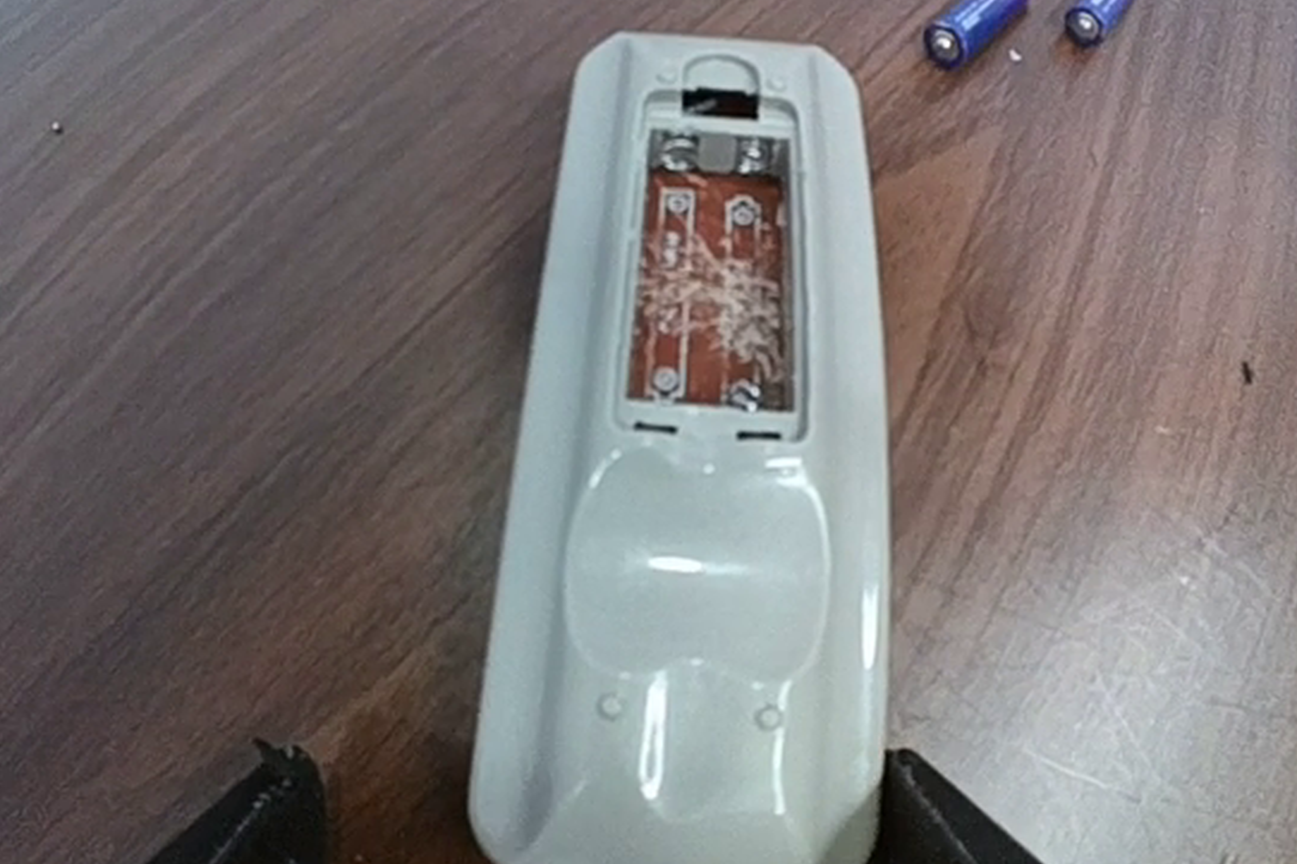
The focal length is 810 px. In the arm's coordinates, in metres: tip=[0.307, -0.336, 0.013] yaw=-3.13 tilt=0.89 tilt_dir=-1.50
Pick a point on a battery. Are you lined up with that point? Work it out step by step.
Battery: pixel (1101, 5)
Going straight down, the gripper lands at: (595, 800)
Error right in the image ≈ 0.120 m
Error up in the image ≈ 0.153 m
Image right, in the arm's axes = (cos(yaw), sin(yaw)) = (cos(-3.13), sin(-3.13)) = (-1.000, -0.012)
Image up, in the arm's axes = (-sin(yaw), cos(yaw)) = (0.012, -1.000)
Move = error right × image right + error up × image up = 0.120 × (-1.000, -0.012) + 0.153 × (0.012, -1.000) = (-0.118, -0.154) m
New position = tip + move = (0.307, -0.336) + (-0.118, -0.154) = (0.189, -0.490) m
Distance to move = √((-0.118)² + (-0.154)²) = 0.194 m
Lined up (within 0.02 m)? 0.194 ≥ 0.02, so no
